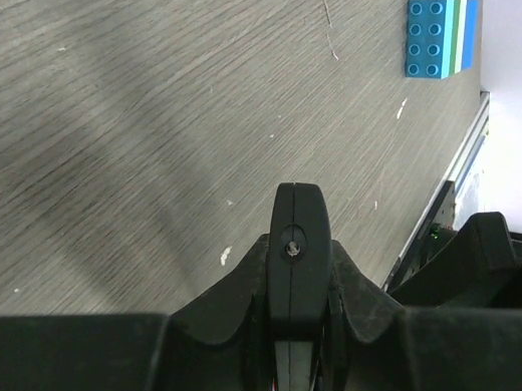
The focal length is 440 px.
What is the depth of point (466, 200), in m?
0.652
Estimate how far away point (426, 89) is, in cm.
43.0
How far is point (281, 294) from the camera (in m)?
0.089
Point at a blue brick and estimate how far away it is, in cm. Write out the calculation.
Position in the image: (428, 28)
Edges: (407, 36), (450, 38)
Span in the image = √((450 - 407)² + (38 - 36)²) = 43 px
Real span ≈ 3.5 cm
Distance from the camera = focal length · real span / span in the image = 440 · 3.5 / 43 = 35.8 cm
